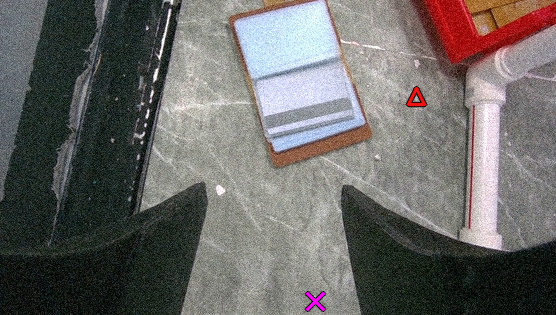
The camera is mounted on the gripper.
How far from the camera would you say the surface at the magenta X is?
27.3 centimetres.
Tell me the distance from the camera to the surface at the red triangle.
29.9 centimetres.
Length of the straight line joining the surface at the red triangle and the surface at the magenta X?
23.2 centimetres.
